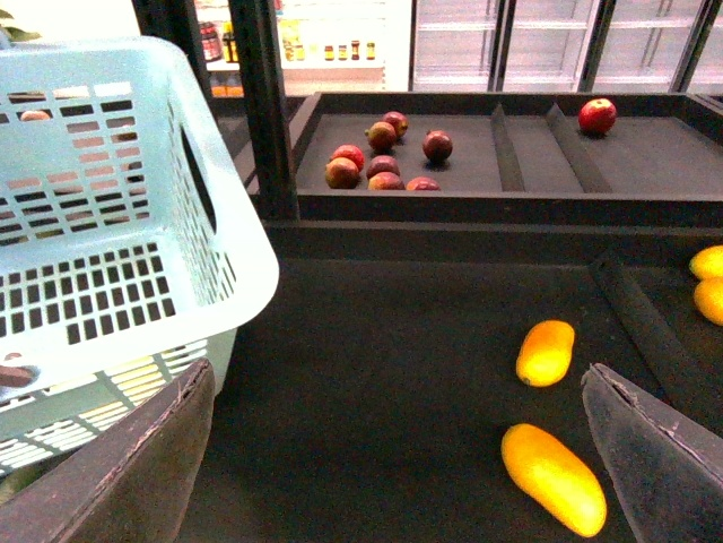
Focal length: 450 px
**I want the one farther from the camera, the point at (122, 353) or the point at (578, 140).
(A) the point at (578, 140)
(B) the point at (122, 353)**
(A) the point at (578, 140)

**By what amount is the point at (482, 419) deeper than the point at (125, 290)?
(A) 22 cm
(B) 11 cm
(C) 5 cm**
(B) 11 cm

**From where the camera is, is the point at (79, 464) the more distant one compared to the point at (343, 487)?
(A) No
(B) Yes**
(A) No

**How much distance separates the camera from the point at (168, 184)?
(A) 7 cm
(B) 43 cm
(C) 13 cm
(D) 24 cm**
(B) 43 cm

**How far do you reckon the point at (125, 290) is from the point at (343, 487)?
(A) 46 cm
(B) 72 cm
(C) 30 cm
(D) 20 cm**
(C) 30 cm

